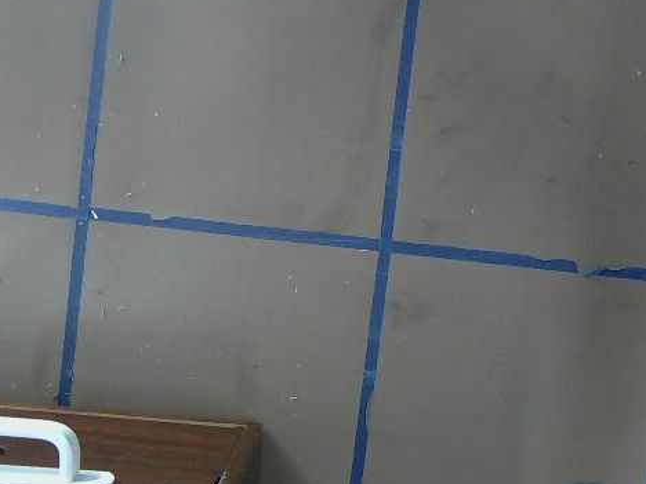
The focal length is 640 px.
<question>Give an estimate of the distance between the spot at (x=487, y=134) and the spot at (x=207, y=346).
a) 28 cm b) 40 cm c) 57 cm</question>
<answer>a</answer>
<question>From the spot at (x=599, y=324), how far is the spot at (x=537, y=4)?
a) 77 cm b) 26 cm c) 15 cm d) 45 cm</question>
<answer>b</answer>
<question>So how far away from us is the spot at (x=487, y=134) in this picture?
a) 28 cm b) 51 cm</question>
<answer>b</answer>
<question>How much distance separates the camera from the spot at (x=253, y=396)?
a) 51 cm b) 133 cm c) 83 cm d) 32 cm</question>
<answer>a</answer>
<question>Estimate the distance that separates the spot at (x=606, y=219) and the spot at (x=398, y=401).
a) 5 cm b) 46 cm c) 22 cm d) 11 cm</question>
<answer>c</answer>
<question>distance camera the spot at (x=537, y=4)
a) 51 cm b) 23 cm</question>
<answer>a</answer>
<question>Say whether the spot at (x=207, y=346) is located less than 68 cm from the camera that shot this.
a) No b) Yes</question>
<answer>b</answer>
